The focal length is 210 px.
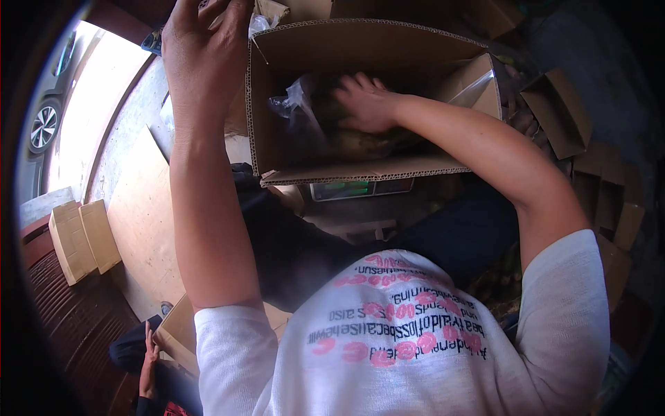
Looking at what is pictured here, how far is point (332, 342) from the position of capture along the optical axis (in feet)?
0.599

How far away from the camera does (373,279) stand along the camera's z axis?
273mm

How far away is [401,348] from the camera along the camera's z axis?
179mm

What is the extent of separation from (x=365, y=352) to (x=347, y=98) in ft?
1.123

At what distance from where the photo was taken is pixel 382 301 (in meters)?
0.230

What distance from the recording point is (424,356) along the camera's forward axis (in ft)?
0.522

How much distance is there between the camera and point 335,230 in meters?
0.665

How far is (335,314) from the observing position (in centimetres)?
21.8

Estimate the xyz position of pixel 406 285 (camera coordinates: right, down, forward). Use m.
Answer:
(0.072, 0.097, 0.243)

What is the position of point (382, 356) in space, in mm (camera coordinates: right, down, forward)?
(34, 149, 172)

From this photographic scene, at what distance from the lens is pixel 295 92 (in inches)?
7.55

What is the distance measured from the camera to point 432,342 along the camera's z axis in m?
0.160

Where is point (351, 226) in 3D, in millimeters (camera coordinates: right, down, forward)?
(11, 61, 670)

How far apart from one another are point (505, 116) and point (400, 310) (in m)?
0.787
